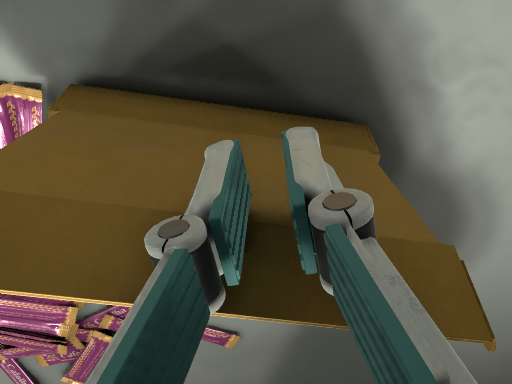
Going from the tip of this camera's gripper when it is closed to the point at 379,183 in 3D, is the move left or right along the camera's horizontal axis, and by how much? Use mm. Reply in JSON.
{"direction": "right", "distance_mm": 60}

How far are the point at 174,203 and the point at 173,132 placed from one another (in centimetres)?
9.8

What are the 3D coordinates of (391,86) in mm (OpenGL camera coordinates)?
(92, 72, -329)

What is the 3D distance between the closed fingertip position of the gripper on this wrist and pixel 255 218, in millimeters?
21

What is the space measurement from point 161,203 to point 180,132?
10.1 cm

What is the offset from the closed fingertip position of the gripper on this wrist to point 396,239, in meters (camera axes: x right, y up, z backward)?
(0.051, -0.022, -0.015)

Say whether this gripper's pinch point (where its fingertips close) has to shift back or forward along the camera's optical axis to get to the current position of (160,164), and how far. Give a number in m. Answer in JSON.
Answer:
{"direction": "forward", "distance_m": 0.055}

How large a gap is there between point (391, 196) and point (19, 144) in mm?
177

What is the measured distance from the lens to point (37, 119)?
33.2 centimetres

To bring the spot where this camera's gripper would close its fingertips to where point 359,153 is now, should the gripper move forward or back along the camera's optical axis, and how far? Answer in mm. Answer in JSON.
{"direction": "forward", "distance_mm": 123}

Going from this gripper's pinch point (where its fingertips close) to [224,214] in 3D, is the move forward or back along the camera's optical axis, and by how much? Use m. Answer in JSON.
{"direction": "back", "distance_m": 0.035}

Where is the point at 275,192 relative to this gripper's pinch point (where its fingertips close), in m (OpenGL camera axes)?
(0.005, -0.003, -0.043)

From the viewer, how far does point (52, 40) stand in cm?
31.3

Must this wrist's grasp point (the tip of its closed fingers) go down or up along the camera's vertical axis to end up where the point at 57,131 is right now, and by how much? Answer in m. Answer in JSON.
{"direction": "up", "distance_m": 0.028}

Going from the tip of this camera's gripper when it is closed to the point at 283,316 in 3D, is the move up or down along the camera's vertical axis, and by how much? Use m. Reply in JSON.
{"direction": "down", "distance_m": 0.042}

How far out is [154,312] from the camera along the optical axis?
10.4 cm

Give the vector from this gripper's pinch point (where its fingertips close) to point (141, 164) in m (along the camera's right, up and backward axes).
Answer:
(-0.057, 0.010, -0.051)

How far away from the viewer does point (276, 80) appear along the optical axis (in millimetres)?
327

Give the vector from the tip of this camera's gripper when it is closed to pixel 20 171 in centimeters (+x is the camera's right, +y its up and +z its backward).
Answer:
(-9.9, 0.5, -2.4)

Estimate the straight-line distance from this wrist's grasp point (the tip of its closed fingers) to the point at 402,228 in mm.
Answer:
66
